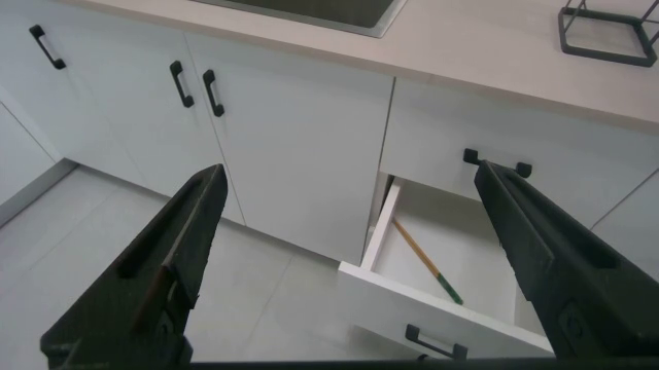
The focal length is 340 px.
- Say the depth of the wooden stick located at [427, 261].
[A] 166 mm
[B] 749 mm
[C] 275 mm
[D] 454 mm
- B
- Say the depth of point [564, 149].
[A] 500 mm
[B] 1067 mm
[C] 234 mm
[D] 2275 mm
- A
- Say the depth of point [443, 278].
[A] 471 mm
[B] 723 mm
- B
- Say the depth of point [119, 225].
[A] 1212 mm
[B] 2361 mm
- A
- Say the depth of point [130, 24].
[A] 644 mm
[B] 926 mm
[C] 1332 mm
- A
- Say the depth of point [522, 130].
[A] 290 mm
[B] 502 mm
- B
